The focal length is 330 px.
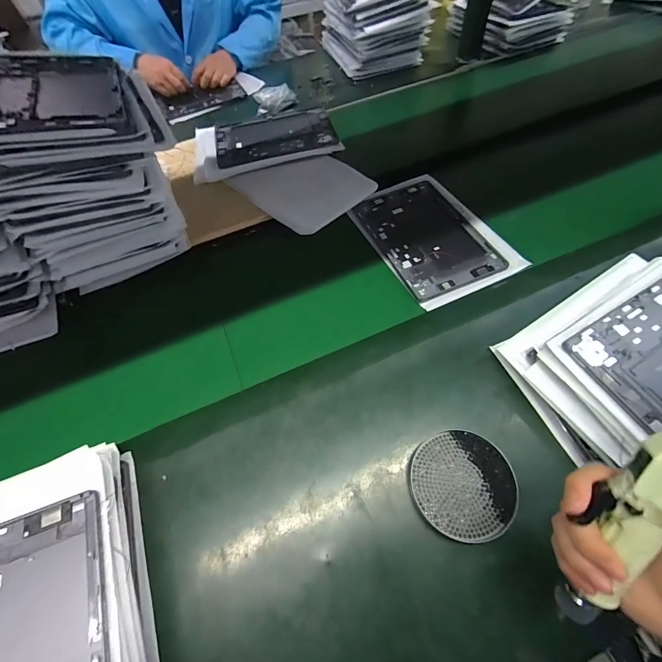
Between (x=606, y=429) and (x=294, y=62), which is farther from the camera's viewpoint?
(x=294, y=62)

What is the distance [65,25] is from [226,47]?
0.406m

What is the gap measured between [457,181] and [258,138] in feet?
1.518

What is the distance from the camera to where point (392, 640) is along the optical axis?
325 millimetres

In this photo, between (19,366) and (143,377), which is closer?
(143,377)

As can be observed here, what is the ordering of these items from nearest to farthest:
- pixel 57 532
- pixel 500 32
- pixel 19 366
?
pixel 57 532 < pixel 19 366 < pixel 500 32

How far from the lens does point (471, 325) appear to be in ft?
1.582

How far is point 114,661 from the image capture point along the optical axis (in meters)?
0.277

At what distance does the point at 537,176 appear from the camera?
70.8 cm

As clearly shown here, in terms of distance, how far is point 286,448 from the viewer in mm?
418

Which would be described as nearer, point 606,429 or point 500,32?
point 606,429

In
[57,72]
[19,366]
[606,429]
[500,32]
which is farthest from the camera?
[500,32]

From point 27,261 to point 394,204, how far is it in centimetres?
59.8

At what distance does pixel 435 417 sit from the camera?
0.427 metres

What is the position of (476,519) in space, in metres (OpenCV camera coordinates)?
(0.159, 0.205, 0.362)

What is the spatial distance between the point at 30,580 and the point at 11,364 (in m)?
0.446

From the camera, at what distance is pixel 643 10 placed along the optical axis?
93.8 cm

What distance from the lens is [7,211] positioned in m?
0.425

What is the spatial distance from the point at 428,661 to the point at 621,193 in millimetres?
755

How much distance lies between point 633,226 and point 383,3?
0.740m

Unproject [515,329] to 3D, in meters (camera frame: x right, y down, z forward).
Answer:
(0.252, -0.002, 0.453)

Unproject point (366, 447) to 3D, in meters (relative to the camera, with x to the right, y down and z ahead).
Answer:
(0.044, 0.145, 0.413)

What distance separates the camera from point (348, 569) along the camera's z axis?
0.352 metres
